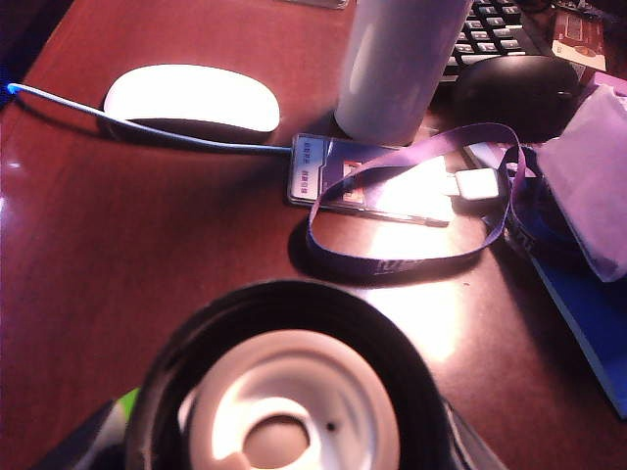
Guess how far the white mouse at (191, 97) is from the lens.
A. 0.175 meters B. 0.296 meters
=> B
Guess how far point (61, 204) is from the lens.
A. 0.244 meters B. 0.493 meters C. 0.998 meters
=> A
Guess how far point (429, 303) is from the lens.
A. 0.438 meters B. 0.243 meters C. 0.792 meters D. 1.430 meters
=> B
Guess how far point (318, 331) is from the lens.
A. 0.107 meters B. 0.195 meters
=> A
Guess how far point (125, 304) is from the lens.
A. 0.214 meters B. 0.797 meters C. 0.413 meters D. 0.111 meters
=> A
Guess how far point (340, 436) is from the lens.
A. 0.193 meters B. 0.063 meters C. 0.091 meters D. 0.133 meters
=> C
